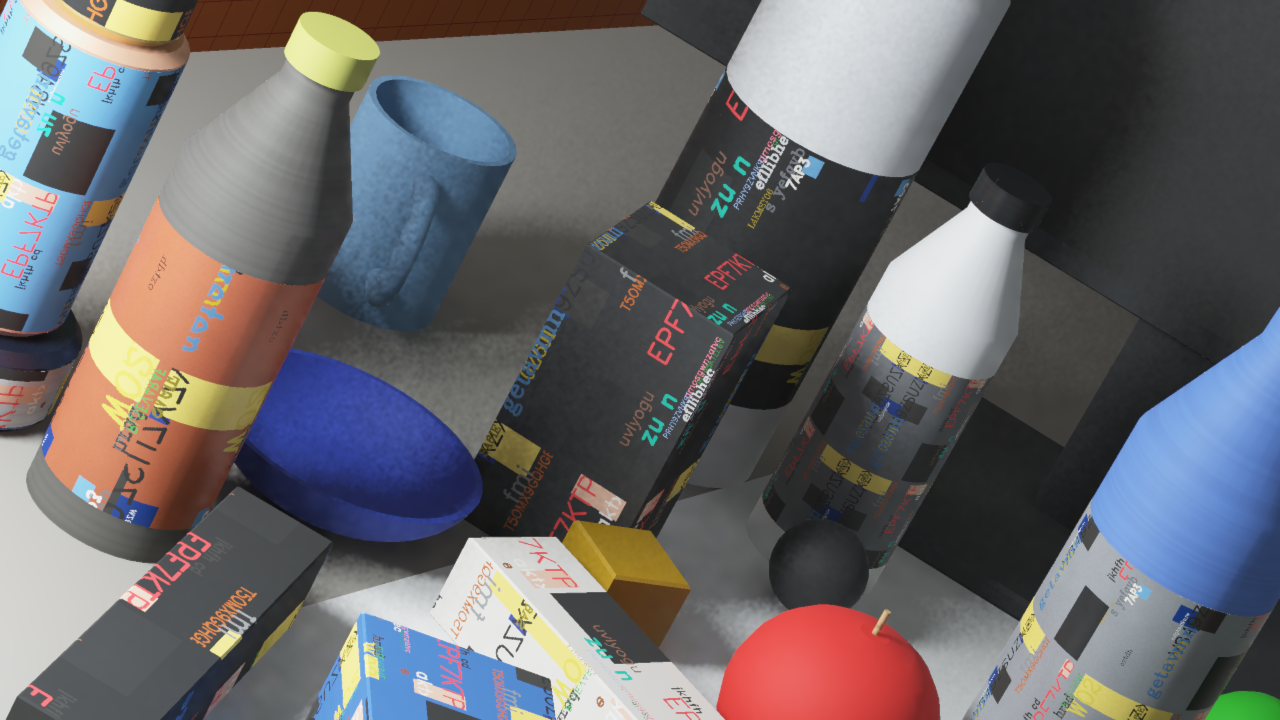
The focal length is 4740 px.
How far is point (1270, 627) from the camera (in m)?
2.05
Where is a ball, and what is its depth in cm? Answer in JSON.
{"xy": [818, 565], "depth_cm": 185.6}
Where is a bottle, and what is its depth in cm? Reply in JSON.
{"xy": [908, 375], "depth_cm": 186.5}
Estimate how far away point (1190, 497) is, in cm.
166.7
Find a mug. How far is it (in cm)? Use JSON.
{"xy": [414, 200], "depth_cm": 188.2}
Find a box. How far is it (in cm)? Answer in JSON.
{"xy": [625, 381], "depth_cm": 178.0}
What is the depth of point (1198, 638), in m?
1.69
